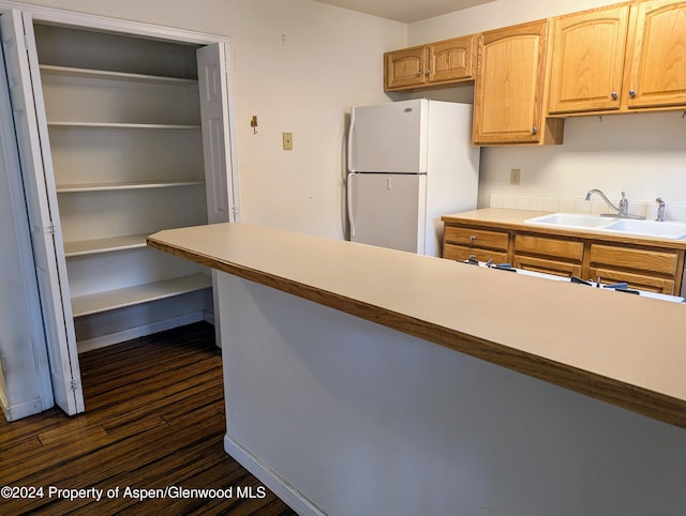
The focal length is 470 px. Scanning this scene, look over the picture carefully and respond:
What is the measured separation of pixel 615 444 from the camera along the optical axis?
0.92m

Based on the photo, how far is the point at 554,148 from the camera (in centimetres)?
337

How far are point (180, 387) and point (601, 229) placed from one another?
2.61 metres

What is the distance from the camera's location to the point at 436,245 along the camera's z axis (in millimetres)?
3561

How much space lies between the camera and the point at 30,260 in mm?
2373

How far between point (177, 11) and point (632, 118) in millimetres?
2852

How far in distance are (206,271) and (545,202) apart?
8.57 ft

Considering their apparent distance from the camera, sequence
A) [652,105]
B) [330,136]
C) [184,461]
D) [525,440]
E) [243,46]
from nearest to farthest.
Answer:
[525,440], [184,461], [652,105], [243,46], [330,136]

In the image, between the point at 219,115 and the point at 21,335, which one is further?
the point at 219,115

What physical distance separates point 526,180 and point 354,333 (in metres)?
2.64

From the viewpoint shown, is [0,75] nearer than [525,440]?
No

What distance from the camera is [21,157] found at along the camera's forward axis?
225 cm

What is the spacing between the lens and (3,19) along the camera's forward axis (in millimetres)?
2104

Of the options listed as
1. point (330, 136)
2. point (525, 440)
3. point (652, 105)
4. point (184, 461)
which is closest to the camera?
point (525, 440)

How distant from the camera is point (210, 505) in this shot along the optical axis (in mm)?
1832

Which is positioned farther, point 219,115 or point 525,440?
point 219,115

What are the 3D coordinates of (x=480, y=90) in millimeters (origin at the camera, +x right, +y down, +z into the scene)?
(980, -1194, 3369)

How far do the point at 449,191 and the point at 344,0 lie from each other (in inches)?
61.6

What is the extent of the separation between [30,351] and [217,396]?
97 centimetres

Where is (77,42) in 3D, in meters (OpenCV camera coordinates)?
(-1.69, -1.37, 3.01)

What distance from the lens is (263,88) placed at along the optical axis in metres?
3.24

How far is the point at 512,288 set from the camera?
3.67 ft

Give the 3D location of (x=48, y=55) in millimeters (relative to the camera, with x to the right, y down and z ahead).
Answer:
(-1817, -1254, 2924)
